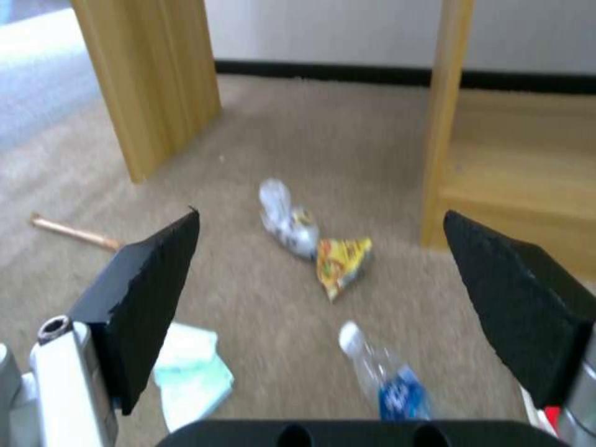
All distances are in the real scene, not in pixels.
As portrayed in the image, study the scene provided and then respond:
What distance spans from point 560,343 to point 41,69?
218.8 centimetres

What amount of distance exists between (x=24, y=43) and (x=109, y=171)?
7.020ft

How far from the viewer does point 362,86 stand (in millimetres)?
1041

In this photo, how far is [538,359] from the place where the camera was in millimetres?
76

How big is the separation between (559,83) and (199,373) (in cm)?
111.0

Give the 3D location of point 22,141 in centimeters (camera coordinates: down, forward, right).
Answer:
(-20.5, 98.4, -92.0)

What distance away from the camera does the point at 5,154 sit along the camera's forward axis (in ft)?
3.029

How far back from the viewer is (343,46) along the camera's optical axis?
1038mm

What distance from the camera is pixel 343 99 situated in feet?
3.223

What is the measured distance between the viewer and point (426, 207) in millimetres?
491

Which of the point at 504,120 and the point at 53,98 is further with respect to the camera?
the point at 53,98

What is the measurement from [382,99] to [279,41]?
0.428 meters

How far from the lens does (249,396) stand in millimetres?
383

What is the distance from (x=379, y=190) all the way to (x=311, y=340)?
1.054 feet

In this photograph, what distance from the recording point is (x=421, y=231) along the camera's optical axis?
53.4 centimetres

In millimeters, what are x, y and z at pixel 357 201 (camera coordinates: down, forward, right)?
(-34, 626, 127)

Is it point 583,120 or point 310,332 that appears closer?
point 310,332

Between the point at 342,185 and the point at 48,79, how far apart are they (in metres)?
1.610

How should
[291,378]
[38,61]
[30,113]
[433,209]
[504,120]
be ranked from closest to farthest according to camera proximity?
[291,378]
[433,209]
[504,120]
[30,113]
[38,61]

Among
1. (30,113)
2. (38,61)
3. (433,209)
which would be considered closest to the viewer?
(433,209)

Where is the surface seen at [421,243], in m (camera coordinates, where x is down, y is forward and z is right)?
(0.027, 0.522, 0.220)

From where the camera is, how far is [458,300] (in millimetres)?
448
